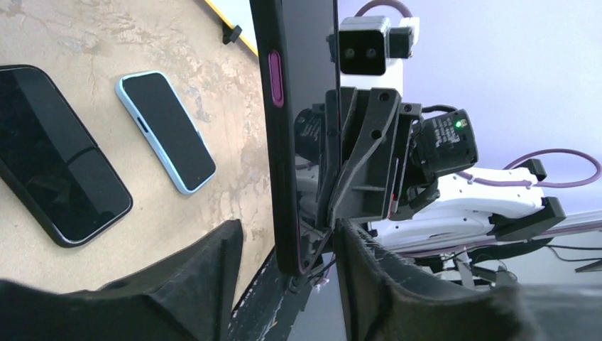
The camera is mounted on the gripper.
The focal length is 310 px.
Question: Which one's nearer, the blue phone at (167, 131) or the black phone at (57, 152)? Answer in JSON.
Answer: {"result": "black phone"}

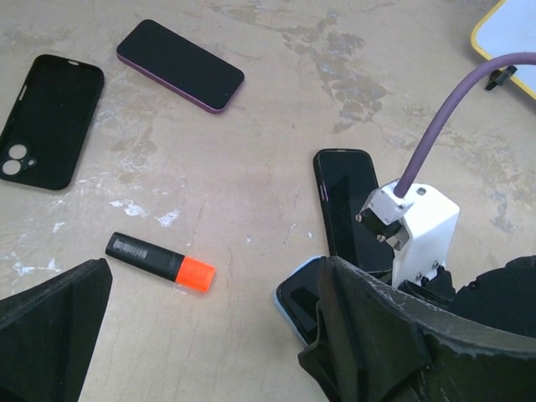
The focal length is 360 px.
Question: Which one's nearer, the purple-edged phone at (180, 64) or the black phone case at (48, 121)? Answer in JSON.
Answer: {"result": "black phone case"}

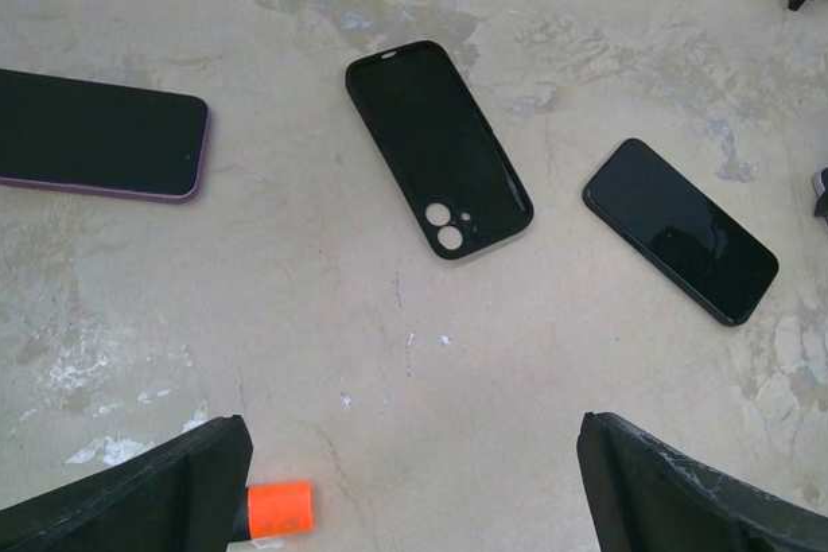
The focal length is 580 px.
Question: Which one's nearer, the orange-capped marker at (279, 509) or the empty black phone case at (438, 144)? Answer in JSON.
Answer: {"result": "orange-capped marker"}

